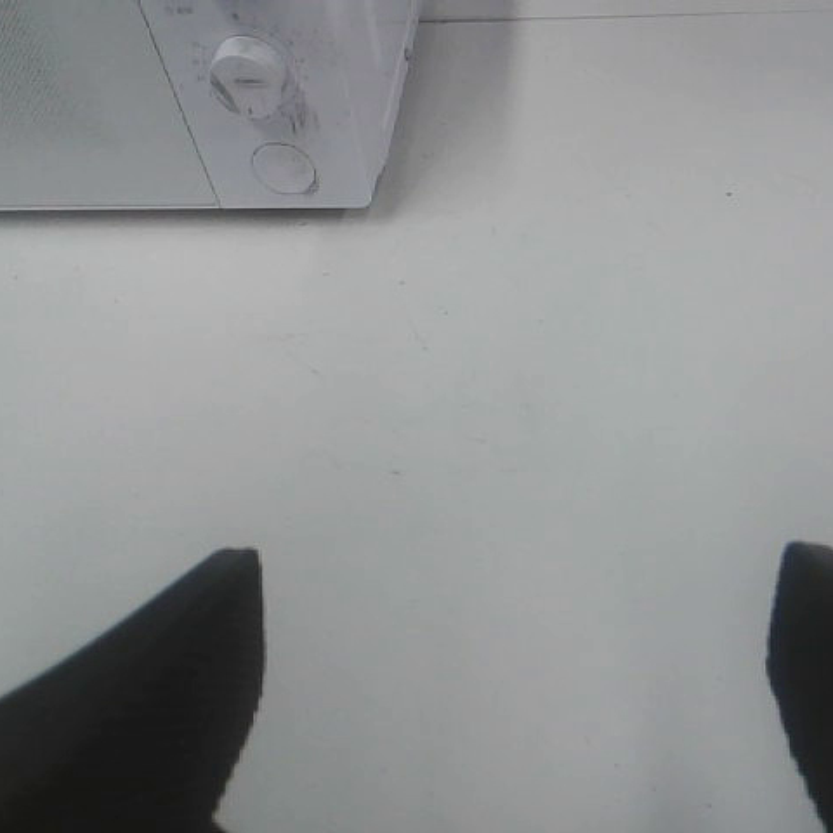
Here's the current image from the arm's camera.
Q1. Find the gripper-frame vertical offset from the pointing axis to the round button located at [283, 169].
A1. Up by 0.3 inches.

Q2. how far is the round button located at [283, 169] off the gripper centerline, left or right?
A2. Left by 5.0 inches.

